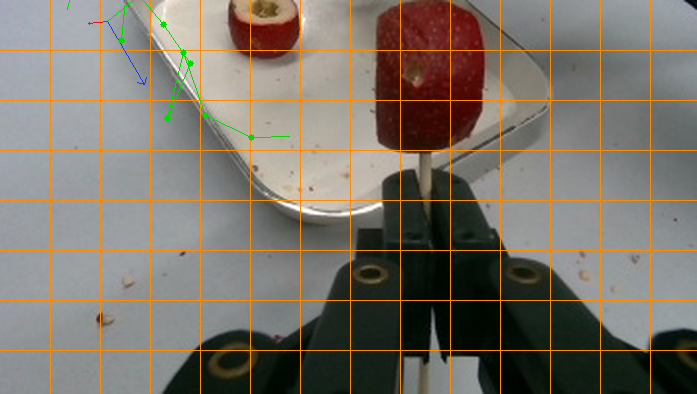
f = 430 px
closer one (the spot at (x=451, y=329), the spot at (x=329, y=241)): spot at (x=451, y=329)
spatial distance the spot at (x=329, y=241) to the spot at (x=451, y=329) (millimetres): 78
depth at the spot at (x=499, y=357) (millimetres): 65
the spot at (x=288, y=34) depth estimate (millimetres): 175
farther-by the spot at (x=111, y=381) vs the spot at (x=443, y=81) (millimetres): 45
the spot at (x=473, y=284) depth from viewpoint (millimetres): 70
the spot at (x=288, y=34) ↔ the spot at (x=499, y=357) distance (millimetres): 150
